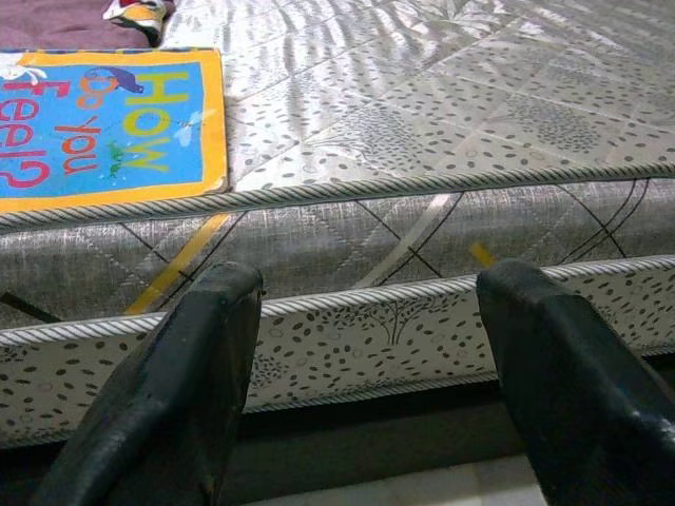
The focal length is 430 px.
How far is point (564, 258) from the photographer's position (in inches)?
12.40

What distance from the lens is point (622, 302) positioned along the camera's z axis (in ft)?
1.17

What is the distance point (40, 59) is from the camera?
33.7cm

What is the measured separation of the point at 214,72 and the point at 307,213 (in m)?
0.17

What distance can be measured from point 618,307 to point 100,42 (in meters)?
0.54

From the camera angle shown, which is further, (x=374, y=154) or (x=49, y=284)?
(x=374, y=154)

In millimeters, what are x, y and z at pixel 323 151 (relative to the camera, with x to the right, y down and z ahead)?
(-12, -74, 322)

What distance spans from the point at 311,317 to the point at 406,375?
0.422ft

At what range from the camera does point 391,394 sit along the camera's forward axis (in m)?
0.41

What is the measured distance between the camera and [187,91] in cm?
33.9

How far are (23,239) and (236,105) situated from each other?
7.96 inches

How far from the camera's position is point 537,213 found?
300 mm

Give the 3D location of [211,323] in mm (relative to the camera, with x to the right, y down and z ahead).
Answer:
(-20, 12, 68)

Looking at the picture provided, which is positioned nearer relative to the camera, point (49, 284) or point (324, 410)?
point (49, 284)

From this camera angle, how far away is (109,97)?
32.2 centimetres

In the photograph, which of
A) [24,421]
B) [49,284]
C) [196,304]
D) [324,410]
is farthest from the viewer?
[324,410]

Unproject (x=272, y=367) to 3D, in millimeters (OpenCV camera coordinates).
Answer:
(-51, 90, 330)

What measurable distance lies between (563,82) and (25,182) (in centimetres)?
47.7

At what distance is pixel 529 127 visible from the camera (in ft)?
1.19

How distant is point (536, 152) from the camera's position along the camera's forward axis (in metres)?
0.33

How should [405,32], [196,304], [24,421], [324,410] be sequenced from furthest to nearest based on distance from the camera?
[405,32] > [324,410] > [24,421] > [196,304]

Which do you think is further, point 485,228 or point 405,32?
point 405,32

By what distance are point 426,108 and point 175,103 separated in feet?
0.69
